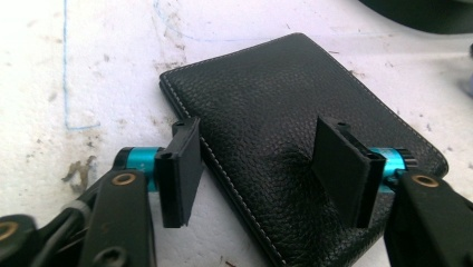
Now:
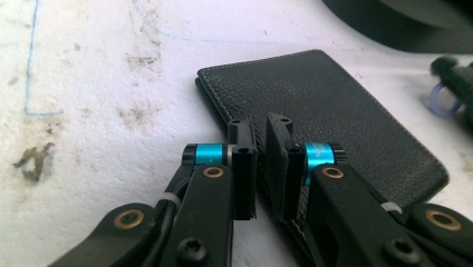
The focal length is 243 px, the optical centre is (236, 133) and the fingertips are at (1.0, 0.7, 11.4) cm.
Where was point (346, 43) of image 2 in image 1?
[373, 31]
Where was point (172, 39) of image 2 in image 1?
[196, 41]
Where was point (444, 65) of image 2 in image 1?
out of view
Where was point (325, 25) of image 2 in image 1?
[349, 12]
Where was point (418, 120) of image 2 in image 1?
[458, 108]
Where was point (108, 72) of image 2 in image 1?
[138, 81]
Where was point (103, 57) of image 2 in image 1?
[131, 66]
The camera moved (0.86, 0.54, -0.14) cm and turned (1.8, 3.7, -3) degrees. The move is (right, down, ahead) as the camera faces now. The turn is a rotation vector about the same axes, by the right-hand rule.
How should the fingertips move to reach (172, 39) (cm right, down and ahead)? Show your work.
Match in image 1: (196, 41)
Lens distortion: small
With the camera's turn undone = (196, 41) rotated by (-1.8, -3.7, 3) degrees = (185, 46)
Disparity in x = 185 - 172 = 13 px
Pixels from centre = 185 - 236 = -51 px
Depth = (focal length · move right - pixels from centre · move ahead) / disparity = (243 · 0.86 - (-51) · (-0.14)) / 13 = (208.98 - 7.14) / 13 = 201.84 / 13 = 15.5 cm
Right of the camera = (x - centre x) · depth / focal length = (172 - 236) · 15.5 / 243 = -4.1 cm
Down from the camera = (y - centre y) · depth / focal length = (39 - 133) · 15.5 / 243 = -6.0 cm
Offset = (right, down, depth) - fingertips = (-4.1, -6.0, 15.5) - (1.0, 0.7, 11.4) = (-5.1, -6.7, 4.1) cm
Would the fingertips close on that exact spot? no
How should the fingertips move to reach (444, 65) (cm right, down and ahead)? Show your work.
Match in image 1: out of view, so can't triangulate
Depth ≈ 18.7 cm
Right of the camera ≈ 16.2 cm
Down from the camera ≈ -5.4 cm
Offset = (right, down, depth) - fingertips = (16.2, -5.4, 18.7) - (1.0, 0.7, 11.4) = (15.2, -6.1, 7.3) cm
Would the fingertips close on that exact spot? no
